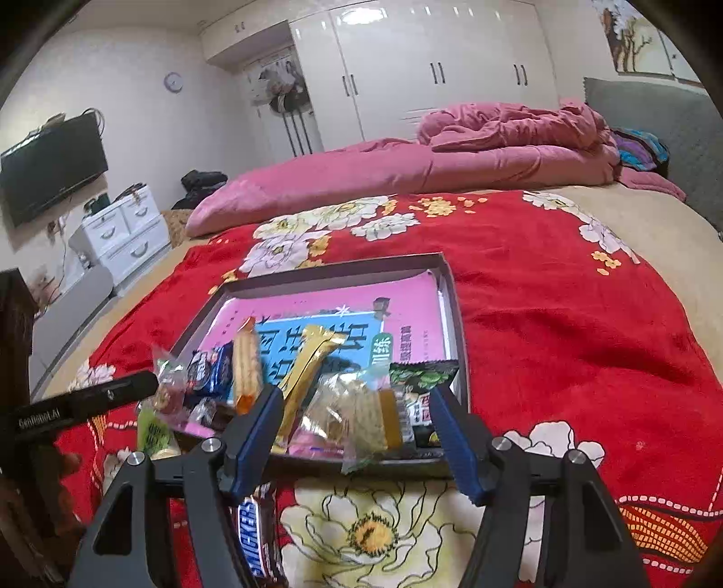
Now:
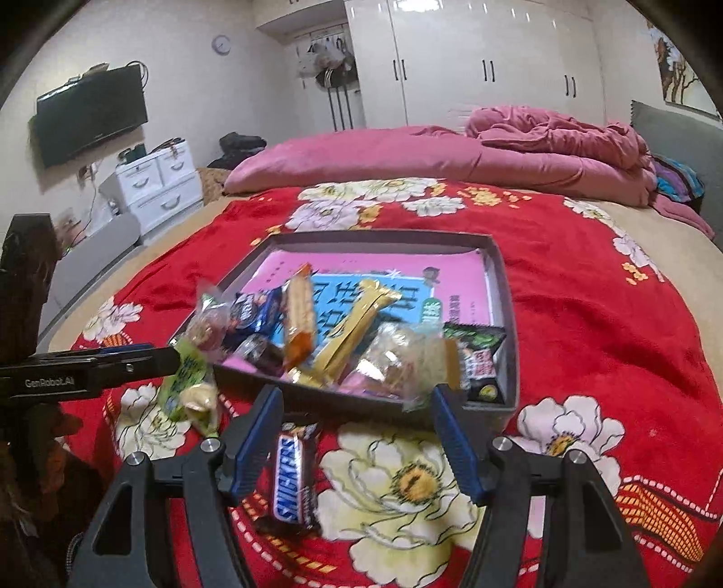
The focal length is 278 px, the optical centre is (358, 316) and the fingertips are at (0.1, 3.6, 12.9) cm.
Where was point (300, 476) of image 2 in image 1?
[259, 535]
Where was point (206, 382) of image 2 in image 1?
[171, 446]
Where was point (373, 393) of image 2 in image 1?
[320, 449]
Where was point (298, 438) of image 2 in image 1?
[254, 498]
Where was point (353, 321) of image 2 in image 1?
[296, 375]
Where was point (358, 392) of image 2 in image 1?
[305, 450]
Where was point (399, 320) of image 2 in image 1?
[348, 363]
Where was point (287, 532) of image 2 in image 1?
[257, 578]
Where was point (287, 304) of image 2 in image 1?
[234, 363]
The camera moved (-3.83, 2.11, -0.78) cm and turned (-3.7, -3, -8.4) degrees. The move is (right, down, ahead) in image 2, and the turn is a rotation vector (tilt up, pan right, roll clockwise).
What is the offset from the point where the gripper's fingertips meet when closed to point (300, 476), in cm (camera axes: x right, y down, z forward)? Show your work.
In image 1: (259, 535)
Lens distortion: too large to triangulate
Estimated depth ≈ 14.4 cm
Right of the camera ≈ -3.5 cm
Down from the camera ≈ 9.6 cm
From the fingertips = (right, down, depth) - fingertips = (-3.5, 9.6, 14.4) - (0.1, 3.6, 12.9) = (-3.6, 6.0, 1.5) cm
If I closed now, would that point be between the fingertips? no
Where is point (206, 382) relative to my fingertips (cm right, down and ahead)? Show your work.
In image 1: (171, 446)
Lens distortion: too large to triangulate
Estimated depth ≈ 20.1 cm
Right of the camera ≈ -12.6 cm
Down from the camera ≈ 5.4 cm
From the fingertips = (right, down, depth) - fingertips = (-12.6, 5.4, 20.1) - (0.1, 3.6, 12.9) = (-12.7, 1.8, 7.2) cm
If I closed now, would that point be between the fingertips? no
